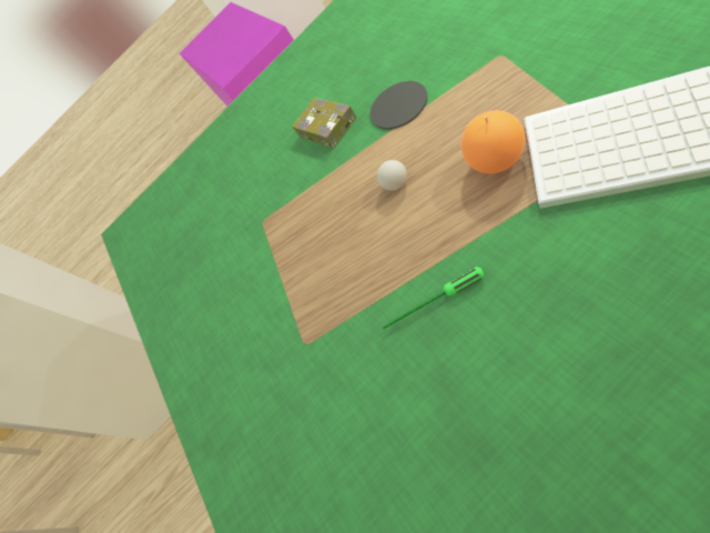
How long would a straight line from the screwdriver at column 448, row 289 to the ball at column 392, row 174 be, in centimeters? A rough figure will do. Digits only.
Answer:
18
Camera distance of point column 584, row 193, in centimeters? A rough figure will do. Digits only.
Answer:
45
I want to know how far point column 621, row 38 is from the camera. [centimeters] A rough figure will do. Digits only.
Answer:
53
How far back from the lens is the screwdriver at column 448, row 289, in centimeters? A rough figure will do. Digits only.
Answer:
46
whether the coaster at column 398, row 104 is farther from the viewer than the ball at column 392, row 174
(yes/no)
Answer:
Yes
